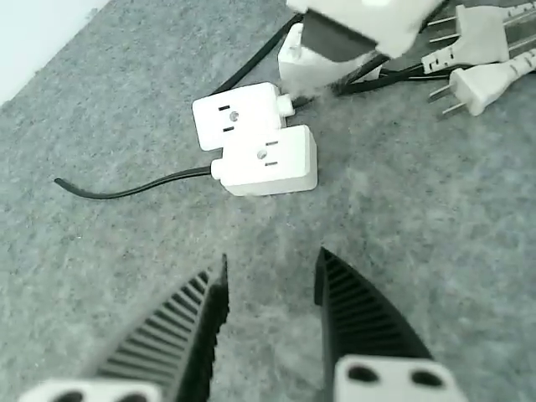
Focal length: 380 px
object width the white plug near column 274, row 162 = 3cm.
